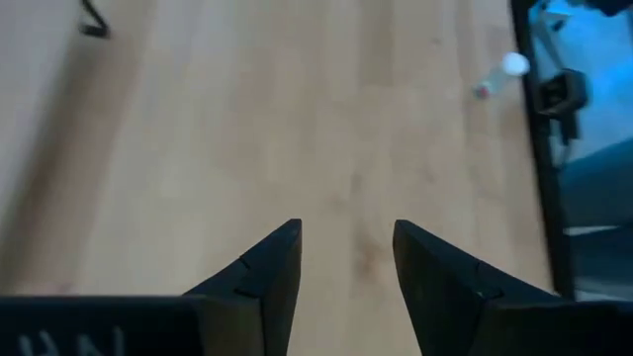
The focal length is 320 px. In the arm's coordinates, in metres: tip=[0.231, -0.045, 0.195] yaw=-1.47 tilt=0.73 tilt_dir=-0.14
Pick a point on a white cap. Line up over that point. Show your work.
White cap: at (515, 64)
Where the gripper would land: (284, 276)
Error right in the image ≈ 0.242 m
Error up in the image ≈ 0.225 m
Image right, in the arm's axes = (cos(yaw), sin(yaw)) = (cos(-1.47), sin(-1.47)) = (0.101, -0.995)
Image up, in the arm's axes = (-sin(yaw), cos(yaw)) = (0.995, 0.101)
Move = error right × image right + error up × image up = 0.242 × (0.101, -0.995) + 0.225 × (0.995, 0.101) = (0.248, -0.218) m
Target = tip + move = (0.231, -0.045) + (0.248, -0.218) = (0.479, -0.263) m
Distance to move = √(0.248² + (-0.218)²) = 0.330 m
Already lined up (within 0.02 m)? 0.330 ≥ 0.02, so no
